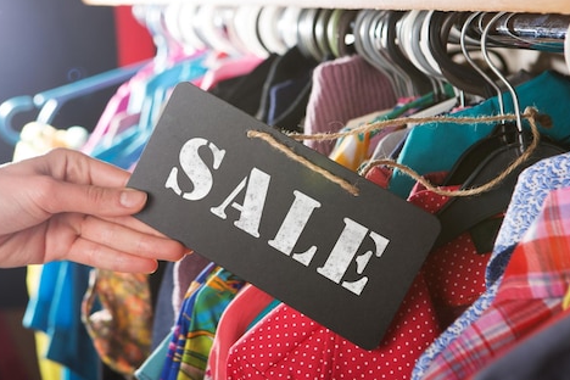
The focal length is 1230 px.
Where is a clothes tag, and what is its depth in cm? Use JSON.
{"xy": [283, 214], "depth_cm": 71.0}
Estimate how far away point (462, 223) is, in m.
0.726
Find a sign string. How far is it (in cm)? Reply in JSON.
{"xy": [403, 168], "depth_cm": 70.4}
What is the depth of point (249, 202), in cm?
71.7
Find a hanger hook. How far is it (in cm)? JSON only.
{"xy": [501, 74], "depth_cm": 74.7}
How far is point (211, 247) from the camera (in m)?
0.729
